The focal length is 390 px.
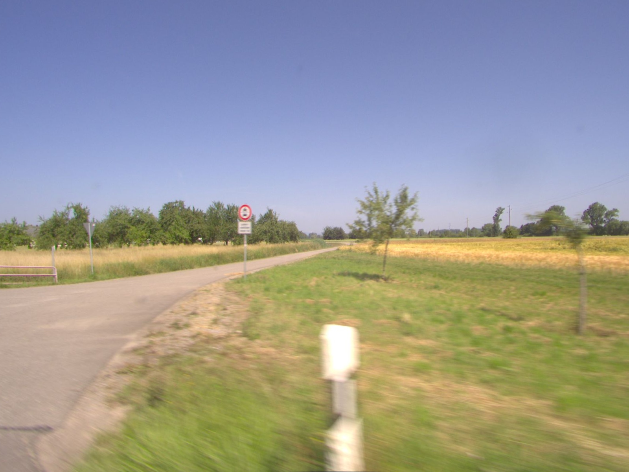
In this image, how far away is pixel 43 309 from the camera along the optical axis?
973 centimetres

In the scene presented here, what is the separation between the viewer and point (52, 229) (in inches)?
2376

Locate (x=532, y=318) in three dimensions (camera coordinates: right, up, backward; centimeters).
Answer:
(598, -217, -1023)

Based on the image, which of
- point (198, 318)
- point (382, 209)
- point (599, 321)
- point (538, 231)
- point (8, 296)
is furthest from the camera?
point (382, 209)

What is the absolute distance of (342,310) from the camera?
9835 mm

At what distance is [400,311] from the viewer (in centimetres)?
1033

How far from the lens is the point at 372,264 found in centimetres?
2951

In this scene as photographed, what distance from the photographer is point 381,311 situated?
33.6 ft

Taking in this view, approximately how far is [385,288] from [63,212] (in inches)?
2463

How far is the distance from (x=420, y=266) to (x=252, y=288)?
16.7m

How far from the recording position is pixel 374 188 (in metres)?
18.6

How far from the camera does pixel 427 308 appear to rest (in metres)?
10.8

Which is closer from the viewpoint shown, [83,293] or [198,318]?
[198,318]

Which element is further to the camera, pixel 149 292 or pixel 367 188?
pixel 367 188

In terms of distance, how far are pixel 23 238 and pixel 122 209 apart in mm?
20736

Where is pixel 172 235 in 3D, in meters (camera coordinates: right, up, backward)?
(-24.88, -0.01, -69.43)

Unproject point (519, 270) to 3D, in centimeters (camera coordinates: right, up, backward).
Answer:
(1174, -192, -2146)

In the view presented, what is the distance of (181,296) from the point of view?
11478 mm

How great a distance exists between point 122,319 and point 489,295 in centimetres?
1314

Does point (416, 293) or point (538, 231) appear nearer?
point (538, 231)

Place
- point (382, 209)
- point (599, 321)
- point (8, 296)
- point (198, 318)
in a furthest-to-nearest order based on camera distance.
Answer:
point (382, 209) > point (8, 296) > point (599, 321) > point (198, 318)

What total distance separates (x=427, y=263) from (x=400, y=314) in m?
20.5

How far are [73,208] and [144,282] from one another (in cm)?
5546
